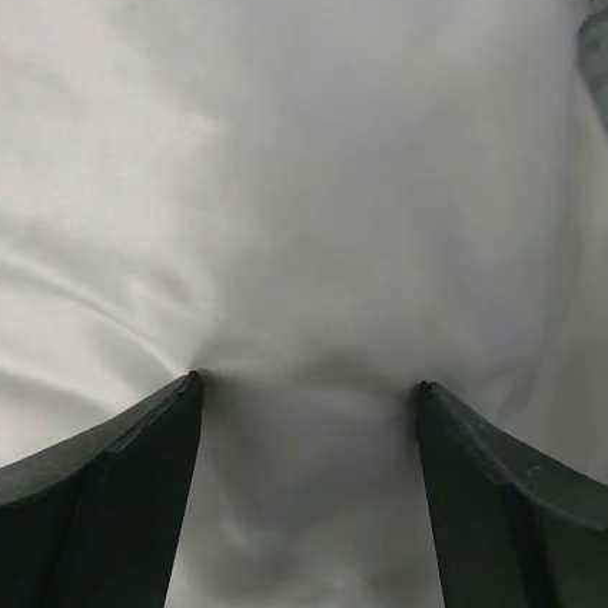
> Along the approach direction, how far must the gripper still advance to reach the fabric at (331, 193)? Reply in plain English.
Looking down the gripper's axis, the fingertips are behind the fabric at (331, 193) by 3.7 cm.
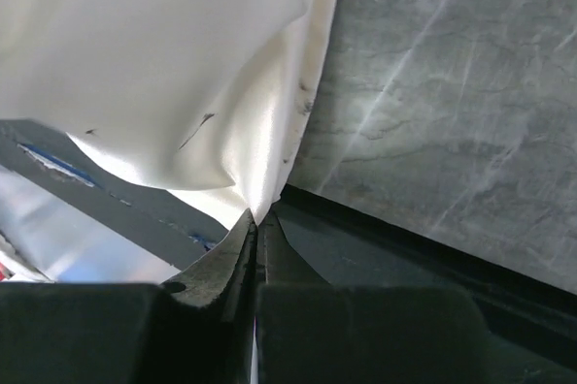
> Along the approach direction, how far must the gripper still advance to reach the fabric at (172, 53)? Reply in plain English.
Looking down the gripper's axis, the fingertips are behind the fabric at (172, 53) by 1.8 cm.
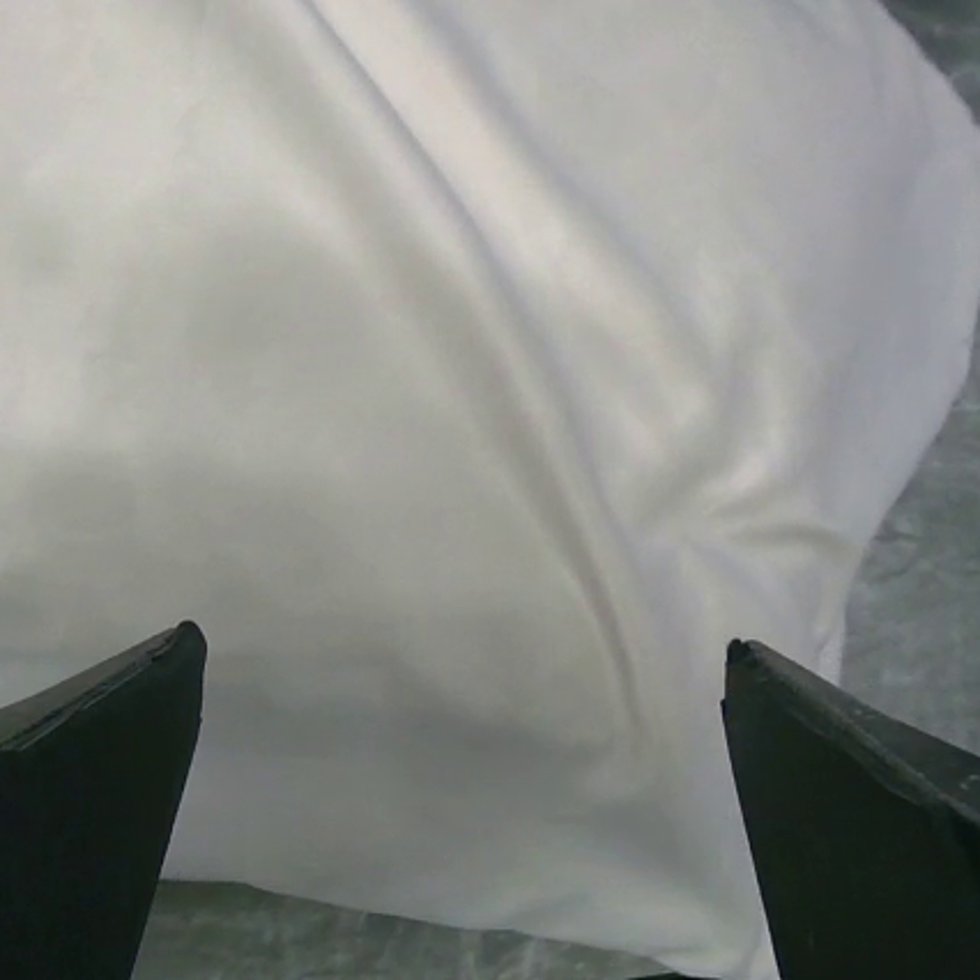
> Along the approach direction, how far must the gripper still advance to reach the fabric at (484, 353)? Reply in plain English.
Looking down the gripper's axis, the fingertips are behind the fabric at (484, 353) by 11.4 cm.
